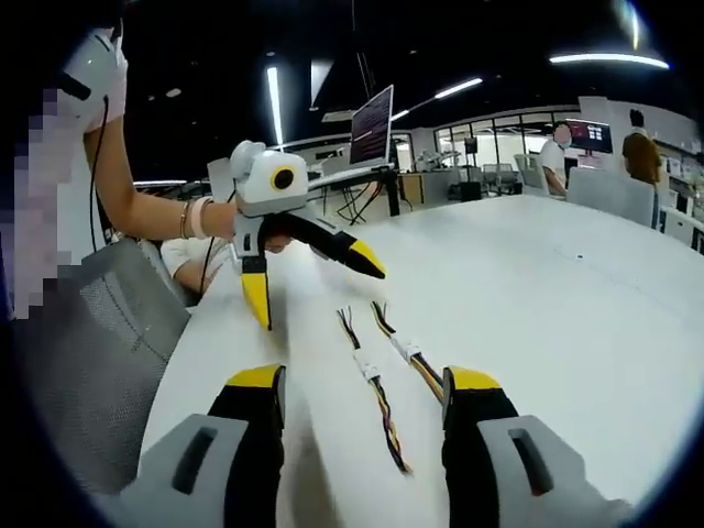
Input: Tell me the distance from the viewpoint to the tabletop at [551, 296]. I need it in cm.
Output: 19.1 cm
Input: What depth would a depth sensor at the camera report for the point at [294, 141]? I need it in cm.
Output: 506.5 cm
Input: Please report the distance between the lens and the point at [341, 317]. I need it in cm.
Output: 24.0 cm
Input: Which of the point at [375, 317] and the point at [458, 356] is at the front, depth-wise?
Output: the point at [458, 356]
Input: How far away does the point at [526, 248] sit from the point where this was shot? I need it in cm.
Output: 31.8 cm
